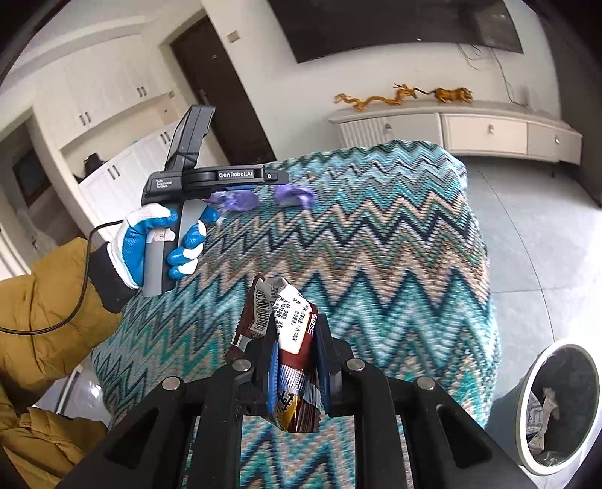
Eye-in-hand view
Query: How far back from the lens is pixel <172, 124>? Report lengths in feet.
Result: approx. 6.3 feet
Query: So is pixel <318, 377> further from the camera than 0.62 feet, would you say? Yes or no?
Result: no
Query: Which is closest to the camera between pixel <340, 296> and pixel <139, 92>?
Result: pixel <340, 296>
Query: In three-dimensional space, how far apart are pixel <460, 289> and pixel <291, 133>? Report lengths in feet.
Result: approx. 5.6 feet
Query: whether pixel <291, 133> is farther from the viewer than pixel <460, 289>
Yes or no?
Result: yes
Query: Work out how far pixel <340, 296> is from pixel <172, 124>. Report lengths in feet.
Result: approx. 8.8 feet
